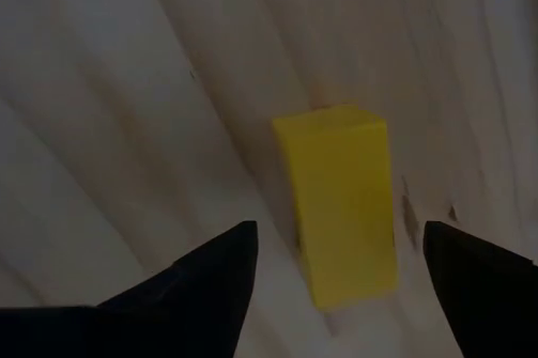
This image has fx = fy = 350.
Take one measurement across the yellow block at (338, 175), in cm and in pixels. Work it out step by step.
Physical size ~ 6.0 cm
Opposite edges: (324, 107), (363, 298)
Apparent size = sqrt((363 - 324)**2 + (298 - 107)**2) = 195 px
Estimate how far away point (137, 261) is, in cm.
11.8
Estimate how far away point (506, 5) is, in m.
0.11
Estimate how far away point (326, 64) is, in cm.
10.9
